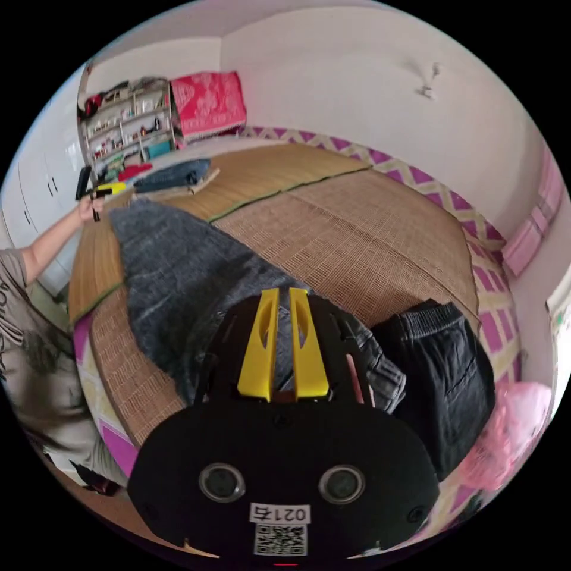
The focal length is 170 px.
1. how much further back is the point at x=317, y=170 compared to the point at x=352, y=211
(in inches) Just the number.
12.3
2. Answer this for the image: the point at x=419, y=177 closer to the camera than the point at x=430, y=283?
no
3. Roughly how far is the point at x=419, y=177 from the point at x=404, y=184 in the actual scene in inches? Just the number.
7.8
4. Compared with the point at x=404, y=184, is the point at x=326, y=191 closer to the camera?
yes
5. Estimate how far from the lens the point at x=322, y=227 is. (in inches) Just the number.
27.4
